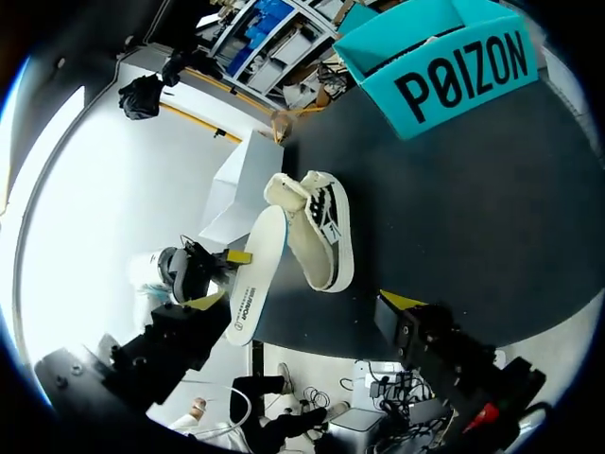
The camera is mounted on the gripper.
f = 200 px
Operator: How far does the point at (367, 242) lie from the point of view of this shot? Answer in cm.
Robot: 33.4
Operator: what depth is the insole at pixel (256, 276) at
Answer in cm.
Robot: 28.8
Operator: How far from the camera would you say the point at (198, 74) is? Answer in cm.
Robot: 136.4
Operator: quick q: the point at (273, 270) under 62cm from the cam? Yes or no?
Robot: yes
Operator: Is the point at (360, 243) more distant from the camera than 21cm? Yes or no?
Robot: yes
